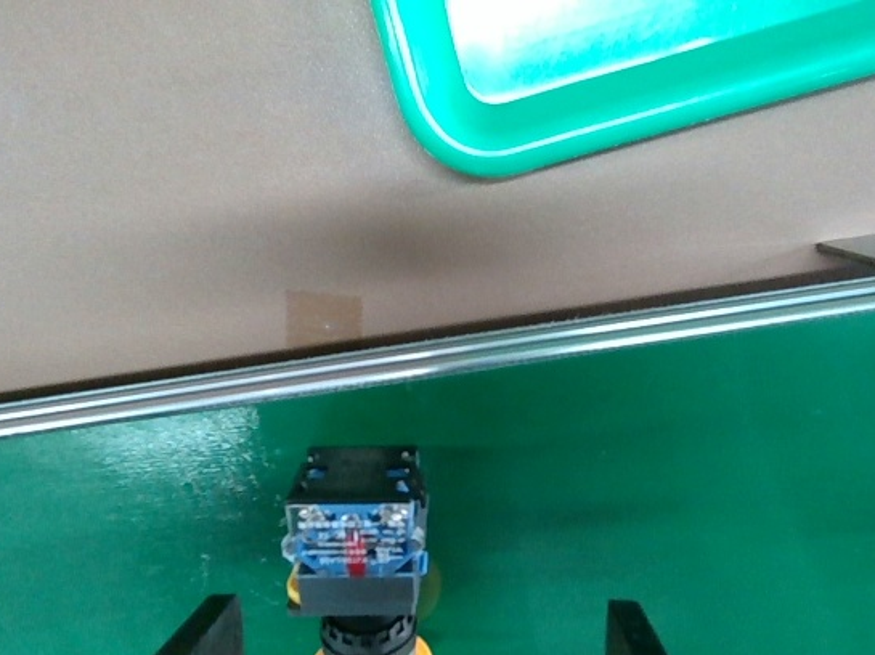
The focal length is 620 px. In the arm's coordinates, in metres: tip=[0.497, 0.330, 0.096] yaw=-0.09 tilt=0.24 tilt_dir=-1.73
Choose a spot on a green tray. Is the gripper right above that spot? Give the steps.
Green tray: pixel (508, 87)
Where the gripper would land: (437, 541)
Offset right in the image ~ 0.024 m
Offset up in the image ~ 0.135 m
Image right, in the arm's axes = (cos(yaw), sin(yaw)) = (cos(-0.09), sin(-0.09)) = (0.996, -0.090)
Image up, in the arm's axes = (-sin(yaw), cos(yaw)) = (0.090, 0.996)
Move = offset right * image right + offset up * image up = 0.024 * (0.996, -0.090) + 0.135 * (0.090, 0.996) = (0.036, 0.132) m
Target = tip + move = (0.497, 0.330) + (0.036, 0.132) = (0.533, 0.462) m
Distance to move = sqrt(0.036**2 + 0.132**2) = 0.137 m
Lined up (within 0.02 m)? 0.137 >= 0.02, so no
